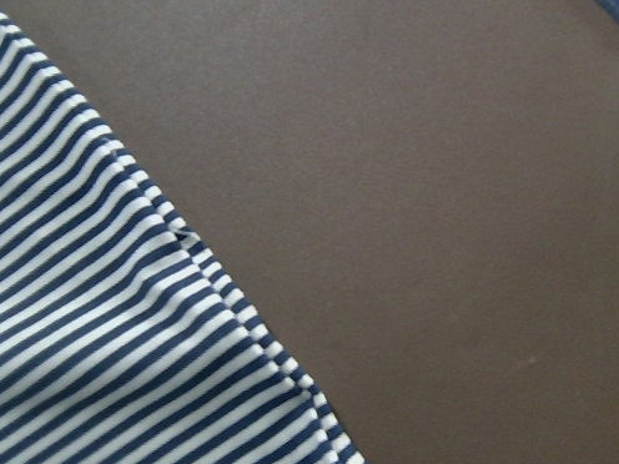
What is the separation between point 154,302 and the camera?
17.0 cm

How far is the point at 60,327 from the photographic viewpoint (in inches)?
6.77

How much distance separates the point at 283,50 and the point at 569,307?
0.376 ft

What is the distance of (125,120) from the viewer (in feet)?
0.607

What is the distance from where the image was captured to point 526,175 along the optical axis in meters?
0.166

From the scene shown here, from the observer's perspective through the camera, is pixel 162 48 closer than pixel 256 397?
No

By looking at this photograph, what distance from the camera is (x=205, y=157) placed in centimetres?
18.0

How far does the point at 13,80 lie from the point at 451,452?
0.175 metres

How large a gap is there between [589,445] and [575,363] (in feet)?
0.075

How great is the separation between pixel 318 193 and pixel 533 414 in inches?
3.49

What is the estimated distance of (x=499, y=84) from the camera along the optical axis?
0.170 metres

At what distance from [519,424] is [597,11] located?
123mm

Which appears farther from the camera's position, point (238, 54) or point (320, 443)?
point (238, 54)

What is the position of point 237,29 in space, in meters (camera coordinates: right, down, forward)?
(-0.022, -0.063, 0.183)

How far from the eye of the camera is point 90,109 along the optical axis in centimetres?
18.6

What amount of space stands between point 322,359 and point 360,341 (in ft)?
0.040

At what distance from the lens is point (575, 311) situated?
0.524ft

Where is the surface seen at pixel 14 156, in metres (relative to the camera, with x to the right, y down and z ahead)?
(-0.092, -0.023, 0.186)

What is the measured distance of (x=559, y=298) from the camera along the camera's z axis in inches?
6.33

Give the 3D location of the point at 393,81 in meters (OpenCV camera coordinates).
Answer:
(0.026, -0.045, 0.175)
